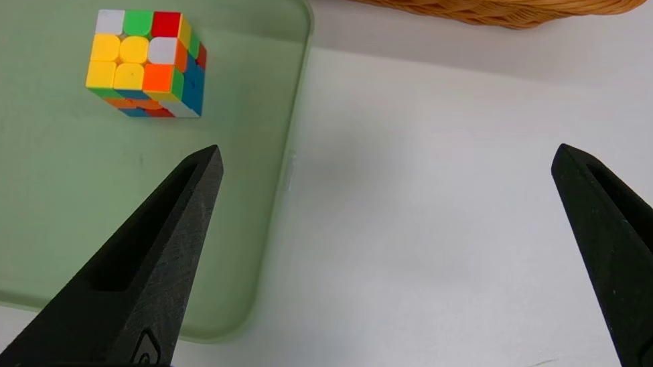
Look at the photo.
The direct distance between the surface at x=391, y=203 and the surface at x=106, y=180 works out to 21 centimeters.
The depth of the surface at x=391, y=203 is 32 centimeters.
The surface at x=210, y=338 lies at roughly 30 centimeters from the camera.
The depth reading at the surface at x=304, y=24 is 34 centimeters.
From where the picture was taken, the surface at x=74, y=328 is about 7 centimeters away.
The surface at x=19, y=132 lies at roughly 34 centimeters from the camera.
